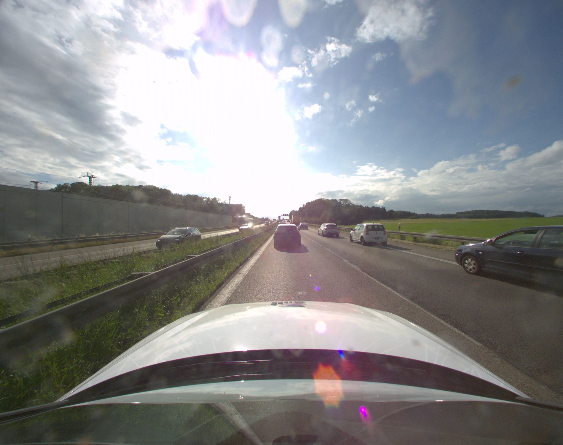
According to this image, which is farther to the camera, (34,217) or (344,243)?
(34,217)

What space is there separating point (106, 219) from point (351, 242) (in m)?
33.3

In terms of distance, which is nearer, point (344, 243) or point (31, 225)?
point (344, 243)

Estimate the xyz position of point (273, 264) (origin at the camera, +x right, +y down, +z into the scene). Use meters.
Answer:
(-0.43, 1.57, 7.75)

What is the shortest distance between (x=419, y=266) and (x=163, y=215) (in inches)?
1861

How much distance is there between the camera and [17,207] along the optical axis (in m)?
19.8

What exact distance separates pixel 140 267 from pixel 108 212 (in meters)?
33.7

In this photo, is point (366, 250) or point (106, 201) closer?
point (366, 250)

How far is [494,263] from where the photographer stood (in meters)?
5.47

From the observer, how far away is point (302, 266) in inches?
288

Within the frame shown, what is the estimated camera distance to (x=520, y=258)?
4.87m

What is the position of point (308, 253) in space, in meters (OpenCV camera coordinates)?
(1.14, 1.58, 10.58)

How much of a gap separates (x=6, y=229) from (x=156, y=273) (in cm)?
2753

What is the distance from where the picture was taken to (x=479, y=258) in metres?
5.86

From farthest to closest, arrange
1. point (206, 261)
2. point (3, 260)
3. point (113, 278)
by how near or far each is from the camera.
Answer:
point (3, 260)
point (206, 261)
point (113, 278)

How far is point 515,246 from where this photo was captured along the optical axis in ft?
16.3

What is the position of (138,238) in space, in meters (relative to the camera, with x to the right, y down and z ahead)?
(-18.98, 2.23, 27.18)

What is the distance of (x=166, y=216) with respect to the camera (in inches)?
1774

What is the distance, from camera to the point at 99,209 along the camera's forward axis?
2850cm

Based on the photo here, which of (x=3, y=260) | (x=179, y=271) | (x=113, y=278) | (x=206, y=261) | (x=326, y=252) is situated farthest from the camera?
(x=3, y=260)

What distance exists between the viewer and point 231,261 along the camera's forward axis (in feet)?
24.8

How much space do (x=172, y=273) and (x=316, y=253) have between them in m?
7.18

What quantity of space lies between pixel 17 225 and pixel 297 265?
2841 cm
